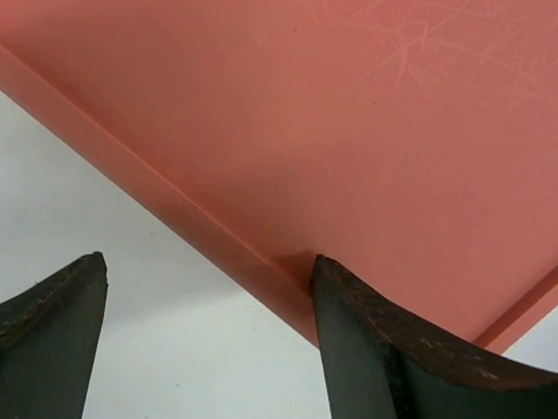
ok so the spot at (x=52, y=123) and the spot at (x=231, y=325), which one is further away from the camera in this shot Probably the spot at (x=231, y=325).
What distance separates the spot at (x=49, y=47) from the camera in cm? About 14 centimetres.
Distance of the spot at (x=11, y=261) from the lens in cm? 31 centimetres or so.
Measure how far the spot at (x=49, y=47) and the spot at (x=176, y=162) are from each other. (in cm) approx 5 centimetres
